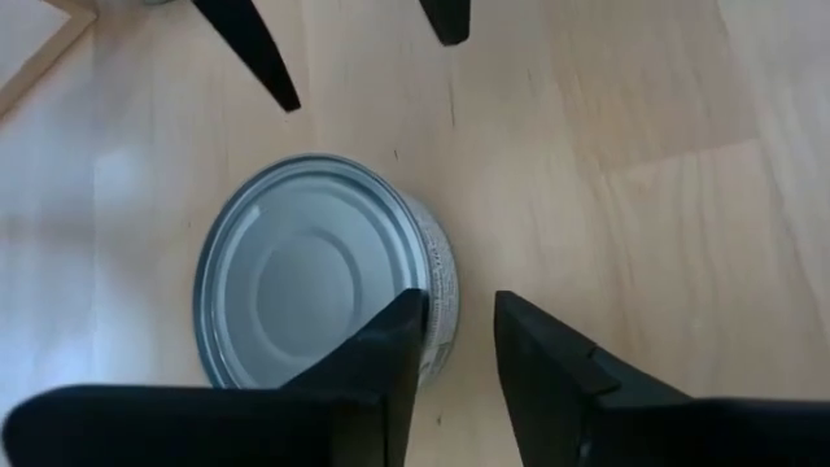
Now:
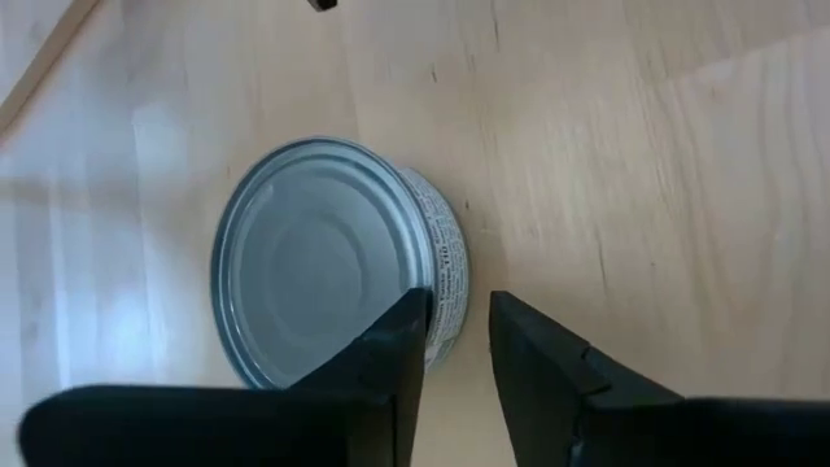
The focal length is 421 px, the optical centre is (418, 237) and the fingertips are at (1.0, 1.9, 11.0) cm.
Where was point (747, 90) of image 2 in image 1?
[667, 190]
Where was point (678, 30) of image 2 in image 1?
[610, 133]
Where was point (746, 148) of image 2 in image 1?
[667, 240]
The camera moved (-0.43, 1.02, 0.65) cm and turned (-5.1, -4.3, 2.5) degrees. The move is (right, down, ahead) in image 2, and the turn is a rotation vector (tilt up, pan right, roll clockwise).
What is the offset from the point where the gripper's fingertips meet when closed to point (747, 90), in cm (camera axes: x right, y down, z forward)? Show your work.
In image 1: (667, 190)
Lens distortion: small
Without the rotation = (667, 190) rotated by (5.1, 4.3, -2.5) degrees = (713, 136)
Disparity in y = 136 - 90 = 46 px
Pixels from centre = 136 - 237 = -101 px
Depth = (focal length * move down - pixels from centre * move ahead) / disparity = (421 * 1.02 - (-101) * 0.65) / 46 = (429.42 - (-65.65)) / 46 = 495.07 / 46 = 10.8 cm
Right of the camera: about 8.6 cm
Down from the camera: about -3.8 cm
From the fingertips = (right, down, depth) - fingertips = (8.6, -3.8, 10.8) - (1.0, 1.9, 11.0) = (7.6, -5.7, -0.2) cm
Would the fingertips close on that exact spot? no
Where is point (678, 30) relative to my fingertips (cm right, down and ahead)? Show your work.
In image 1: (610, 133)
Lens distortion: small
Without the rotation = (610, 133) rotated by (5.1, 4.3, -2.5) degrees = (650, 78)
Disparity in y = 78 - 30 = 48 px
Pixels from centre = 78 - 237 = -159 px
Depth = (focal length * move down - pixels from centre * move ahead) / disparity = (421 * 1.02 - (-159) * 0.65) / 48 = (429.42 - (-103.35)) / 48 = 532.77 / 48 = 11.1 cm
Right of the camera: about 7.0 cm
Down from the camera: about -5.5 cm
From the fingertips = (right, down, depth) - fingertips = (7.0, -5.5, 11.1) - (1.0, 1.9, 11.0) = (6.0, -7.4, 0.1) cm
Would the fingertips close on that exact spot? no
